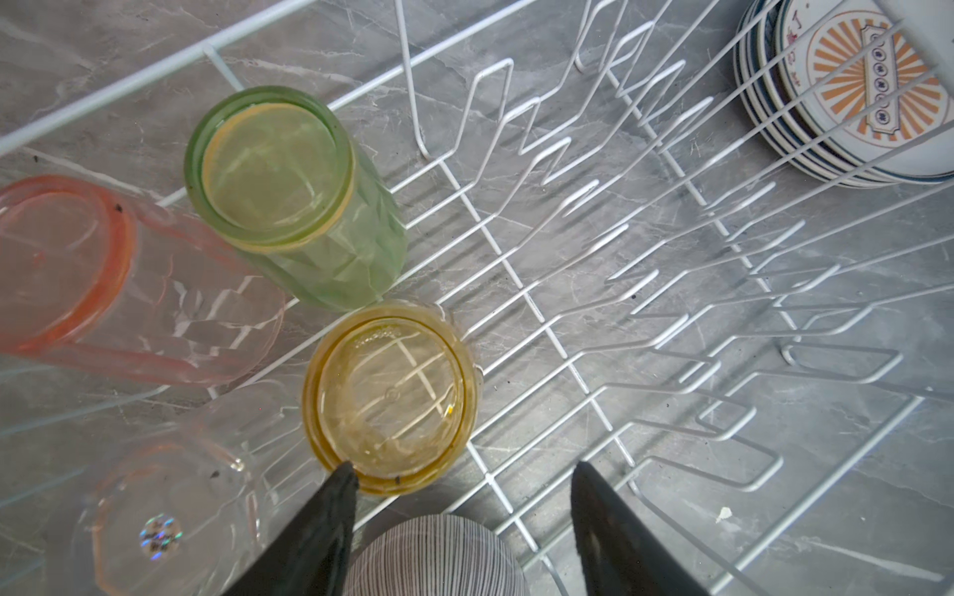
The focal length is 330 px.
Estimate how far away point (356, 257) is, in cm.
15.4
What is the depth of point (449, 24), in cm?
27.3
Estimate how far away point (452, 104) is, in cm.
26.3
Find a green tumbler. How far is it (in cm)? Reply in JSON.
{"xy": [286, 189], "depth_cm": 12.7}
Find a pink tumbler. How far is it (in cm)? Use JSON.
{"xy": [130, 296], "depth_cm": 12.4}
